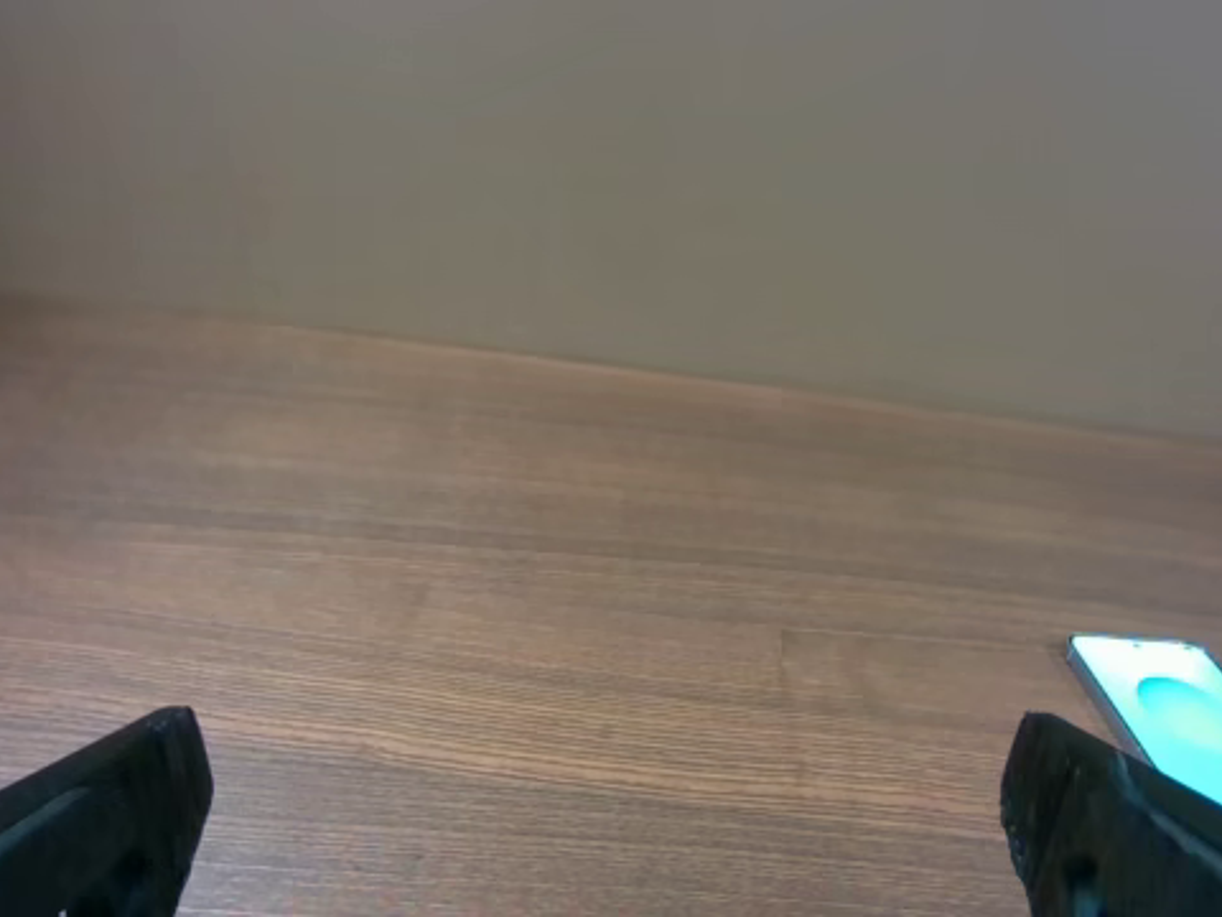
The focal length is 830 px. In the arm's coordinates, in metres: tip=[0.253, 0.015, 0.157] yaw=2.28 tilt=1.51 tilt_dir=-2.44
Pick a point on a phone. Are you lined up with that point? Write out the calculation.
Phone: at (1187, 722)
Going straight down, the gripper lands: below the picture
Offset right in the picture ≈ 0.264 m
Offset up in the picture ≈ 0.182 m
Picture right, in the arm's axes = (cos(yaw), sin(yaw)) = (cos(2.28), sin(2.28)) = (-0.651, 0.759)
Picture up, in the arm's axes = (-sin(yaw), cos(yaw)) = (-0.759, -0.651)
Move = offset right × picture right + offset up × picture up = 0.264 × (-0.651, 0.759) + 0.182 × (-0.759, -0.651) = (-0.310, 0.082) m
Target = tip + move = (0.253, 0.015) + (-0.310, 0.082) = (-0.057, 0.097) m
Distance to move = √((-0.310)² + 0.082²) = 0.321 m
Lined up (within 0.02 m)? 0.321 ≥ 0.02, so no
